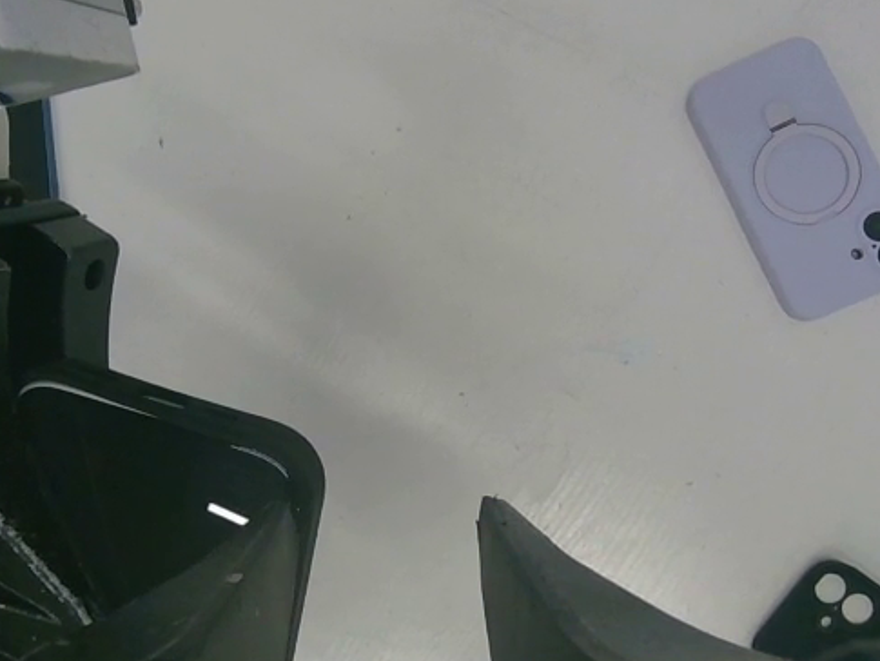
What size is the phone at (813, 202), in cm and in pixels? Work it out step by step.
Physical size ≈ 14.9 cm
Opposite edges: (743, 61), (861, 298)
Size in the image = √((861 − 743)² + (298 − 61)²) = 265 px
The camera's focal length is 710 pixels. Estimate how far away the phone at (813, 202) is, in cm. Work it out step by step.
Depth = focal length × physical size / size in the image = 710 × 14.9 / 265 = 39.9 cm
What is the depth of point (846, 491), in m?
0.389
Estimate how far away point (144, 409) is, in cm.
15.0
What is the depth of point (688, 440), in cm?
40.0
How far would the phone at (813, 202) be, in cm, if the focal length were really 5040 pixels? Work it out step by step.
Depth = focal length × physical size / size in the image = 5040 × 14.9 / 265 = 283.4 cm
